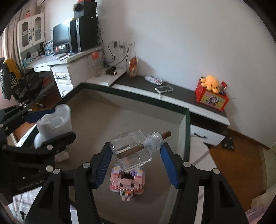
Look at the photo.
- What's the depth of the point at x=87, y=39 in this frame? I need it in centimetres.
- Looks like 73.3 centimetres.
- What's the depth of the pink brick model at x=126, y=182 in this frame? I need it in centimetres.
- Looks like 12.8 centimetres.
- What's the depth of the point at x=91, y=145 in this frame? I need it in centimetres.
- Looks like 18.8 centimetres.
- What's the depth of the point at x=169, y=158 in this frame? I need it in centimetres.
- Looks like 8.3 centimetres.
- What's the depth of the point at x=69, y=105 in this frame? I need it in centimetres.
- Looks like 22.7 centimetres.
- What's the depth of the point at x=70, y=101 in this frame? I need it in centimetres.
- Looks like 22.8 centimetres.
